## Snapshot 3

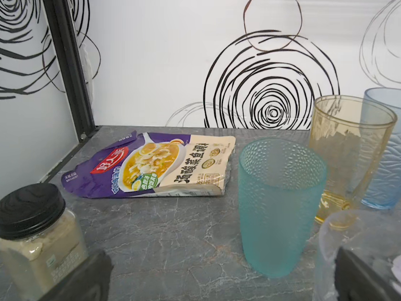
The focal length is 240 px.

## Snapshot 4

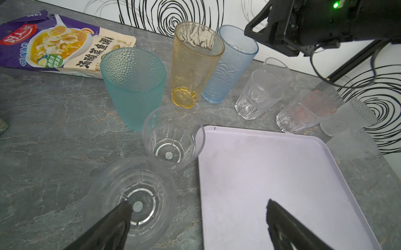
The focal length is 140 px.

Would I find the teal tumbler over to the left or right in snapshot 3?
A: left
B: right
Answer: B
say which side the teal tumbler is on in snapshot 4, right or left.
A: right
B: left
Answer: B
